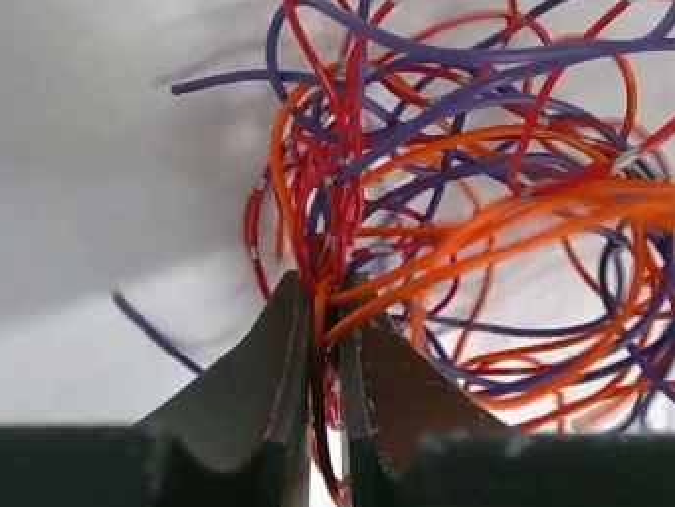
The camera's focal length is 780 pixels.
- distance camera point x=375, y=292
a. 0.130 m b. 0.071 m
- a
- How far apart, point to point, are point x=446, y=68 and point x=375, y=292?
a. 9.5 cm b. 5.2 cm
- b
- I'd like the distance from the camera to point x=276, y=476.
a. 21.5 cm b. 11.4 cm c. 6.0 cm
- c
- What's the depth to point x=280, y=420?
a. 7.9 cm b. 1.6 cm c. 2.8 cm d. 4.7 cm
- a
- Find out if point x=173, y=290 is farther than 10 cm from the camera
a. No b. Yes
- b
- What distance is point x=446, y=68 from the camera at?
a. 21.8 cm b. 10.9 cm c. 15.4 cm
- c
